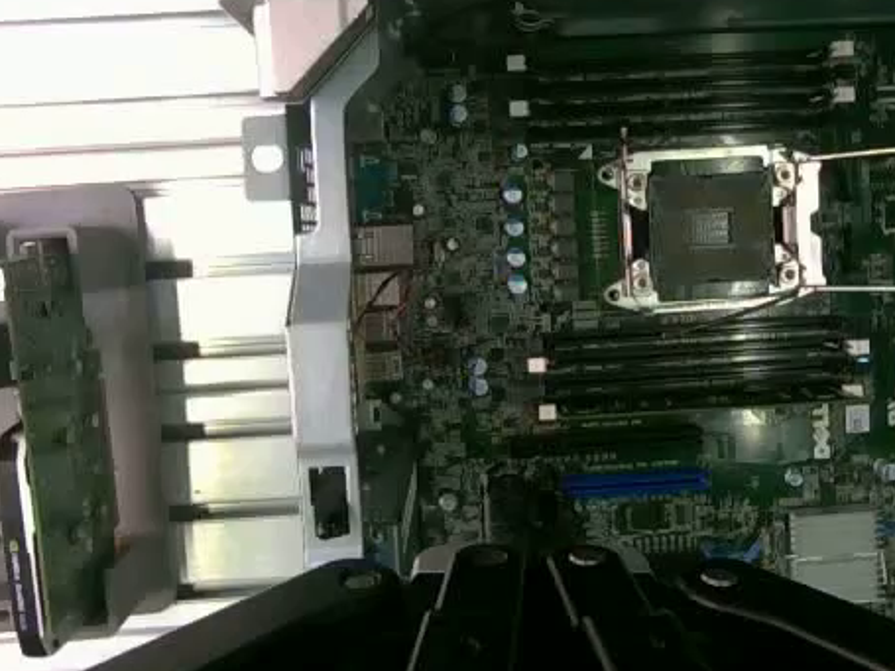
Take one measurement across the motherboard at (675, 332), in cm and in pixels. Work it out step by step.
Physical size: about 24.3 cm
Opposite edges: (672, 43), (679, 560)
Apparent size = sqrt((679 - 672)^2 + (560 - 43)^2) = 517 px
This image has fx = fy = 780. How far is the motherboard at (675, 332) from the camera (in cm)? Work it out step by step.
Distance = focal length * physical size / apparent size = 780 * 24.3 / 517 = 36.7 cm
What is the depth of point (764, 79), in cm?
35.8
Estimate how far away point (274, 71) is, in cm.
21.0
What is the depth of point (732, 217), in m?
0.360
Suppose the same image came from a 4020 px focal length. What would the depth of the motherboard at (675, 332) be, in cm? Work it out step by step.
Distance = focal length * physical size / apparent size = 4020 * 24.3 / 517 = 188.9 cm
